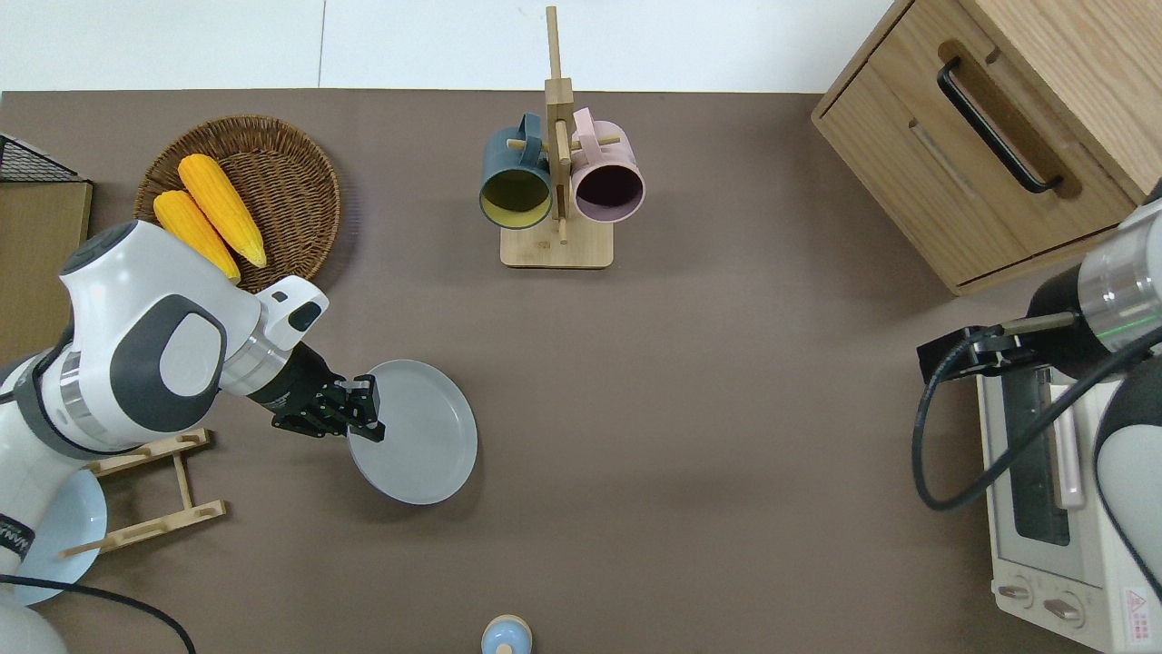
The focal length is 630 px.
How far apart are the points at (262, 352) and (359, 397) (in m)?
0.12
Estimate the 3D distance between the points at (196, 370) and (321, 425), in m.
0.23
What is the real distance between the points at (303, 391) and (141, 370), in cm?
18.6
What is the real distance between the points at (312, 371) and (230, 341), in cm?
9.8
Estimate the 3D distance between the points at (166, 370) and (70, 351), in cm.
7.2
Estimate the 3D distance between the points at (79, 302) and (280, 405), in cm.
20.3
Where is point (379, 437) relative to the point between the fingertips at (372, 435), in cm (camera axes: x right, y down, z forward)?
1.3, -0.1, -1.7
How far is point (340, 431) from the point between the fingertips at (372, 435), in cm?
4.5
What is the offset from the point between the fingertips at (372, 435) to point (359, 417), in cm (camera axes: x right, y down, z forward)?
0.2, -2.9, -5.1
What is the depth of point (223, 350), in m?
0.53
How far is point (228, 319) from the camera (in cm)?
56.0
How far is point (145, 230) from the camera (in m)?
0.51
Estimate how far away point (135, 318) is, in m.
0.48
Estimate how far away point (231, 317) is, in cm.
56.4
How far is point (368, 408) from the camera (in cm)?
69.7
